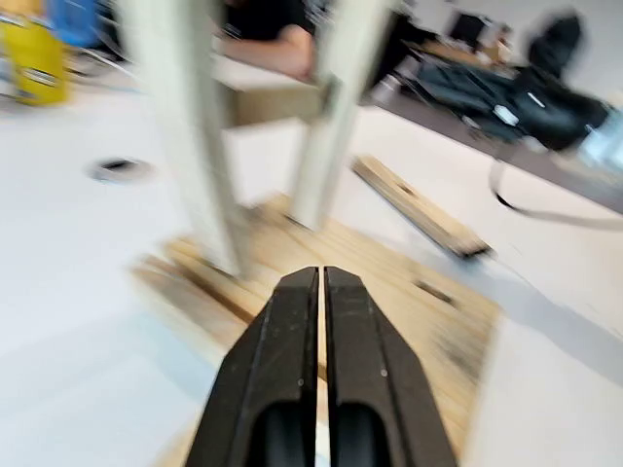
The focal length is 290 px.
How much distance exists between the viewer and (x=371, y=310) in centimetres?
7.0

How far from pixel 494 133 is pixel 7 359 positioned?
0.39 meters

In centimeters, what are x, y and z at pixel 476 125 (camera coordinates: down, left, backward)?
(-12.2, -14.9, -27.8)

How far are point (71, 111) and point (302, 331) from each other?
53.2 cm

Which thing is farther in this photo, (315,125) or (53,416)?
(315,125)

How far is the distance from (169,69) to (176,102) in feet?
0.04

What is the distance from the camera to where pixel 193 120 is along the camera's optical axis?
12.2cm

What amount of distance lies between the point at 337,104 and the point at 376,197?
18.9 centimetres

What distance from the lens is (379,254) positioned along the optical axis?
251 mm

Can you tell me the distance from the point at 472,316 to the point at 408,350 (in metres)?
0.18

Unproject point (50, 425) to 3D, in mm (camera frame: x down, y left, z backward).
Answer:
(81, 128, -138)

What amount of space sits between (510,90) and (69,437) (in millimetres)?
385

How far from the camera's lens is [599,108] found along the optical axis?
0.763ft

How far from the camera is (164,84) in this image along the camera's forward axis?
0.12 meters

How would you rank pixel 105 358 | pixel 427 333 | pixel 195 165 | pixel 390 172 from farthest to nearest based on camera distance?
pixel 390 172
pixel 427 333
pixel 105 358
pixel 195 165

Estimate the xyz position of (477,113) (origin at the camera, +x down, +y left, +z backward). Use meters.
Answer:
(-0.131, -0.147, -0.272)

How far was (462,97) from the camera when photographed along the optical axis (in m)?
0.27

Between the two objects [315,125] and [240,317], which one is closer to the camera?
[240,317]

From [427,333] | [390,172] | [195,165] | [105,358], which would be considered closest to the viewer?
[195,165]

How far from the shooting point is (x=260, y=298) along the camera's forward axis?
191 mm

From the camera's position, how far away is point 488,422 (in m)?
0.19

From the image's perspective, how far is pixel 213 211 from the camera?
0.507ft

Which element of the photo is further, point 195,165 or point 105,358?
point 105,358
